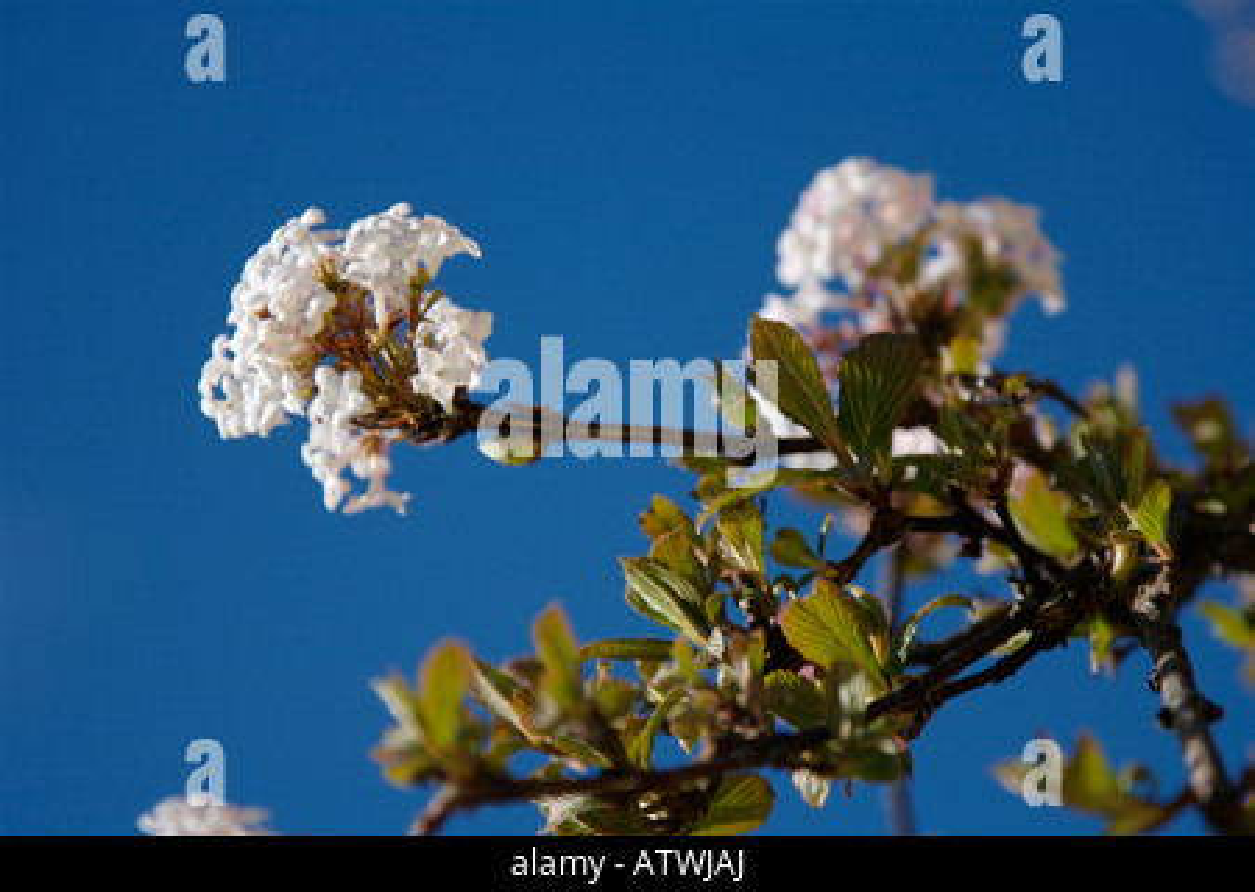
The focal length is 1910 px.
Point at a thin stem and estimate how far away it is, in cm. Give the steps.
Location: (642, 436)
Edge pixels: (469, 416), (826, 450)
Apparent size = √((826 − 469)² + (450 − 416)²) = 359 px
True size ≈ 8.2 cm
Distance from the camera = focal length × true size / apparent size = 1910 × 8.2 / 359 = 43.6 cm
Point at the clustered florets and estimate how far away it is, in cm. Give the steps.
Location: (347, 344)
Edge pixels: (263, 436), (439, 218)
Apparent size = √((439 − 263)² + (436 − 218)²) = 280 px
True size ≈ 6.4 cm
Distance from the camera = focal length × true size / apparent size = 1910 × 6.4 / 280 = 43.7 cm
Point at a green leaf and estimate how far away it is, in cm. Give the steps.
Location: (796, 383)
Edge pixels: (754, 319), (846, 464)
Apparent size = √((846 − 754)² + (464 − 319)²) = 172 px
True size ≈ 3.7 cm
Distance from the camera = focal length × true size / apparent size = 1910 × 3.7 / 172 = 41.1 cm
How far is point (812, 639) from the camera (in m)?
0.385
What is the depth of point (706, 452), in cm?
44.2
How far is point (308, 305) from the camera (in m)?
0.428
